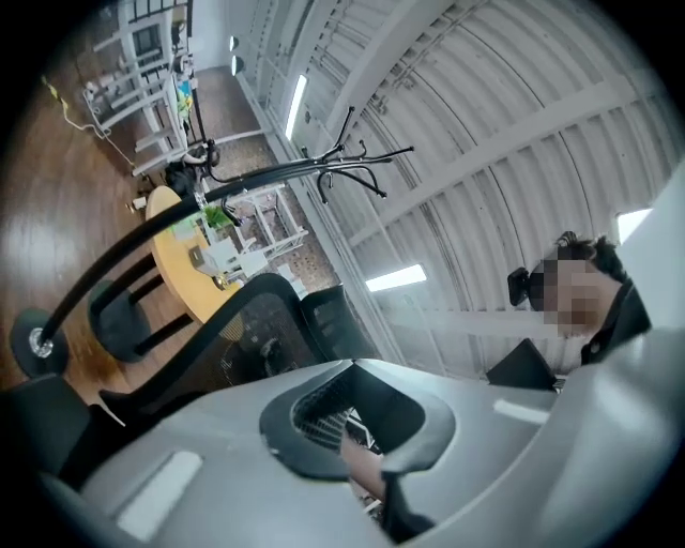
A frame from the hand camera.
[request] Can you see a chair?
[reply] Yes.
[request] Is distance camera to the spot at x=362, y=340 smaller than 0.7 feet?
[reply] No.
